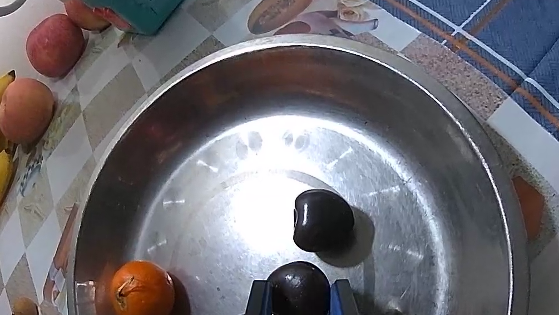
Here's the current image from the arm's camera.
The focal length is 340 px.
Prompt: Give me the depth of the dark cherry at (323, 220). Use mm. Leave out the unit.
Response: 139

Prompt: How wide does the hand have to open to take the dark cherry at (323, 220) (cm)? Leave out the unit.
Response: 2.5

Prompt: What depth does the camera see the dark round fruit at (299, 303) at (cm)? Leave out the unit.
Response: 12.1

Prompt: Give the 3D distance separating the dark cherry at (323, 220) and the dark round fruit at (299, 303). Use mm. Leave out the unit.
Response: 36

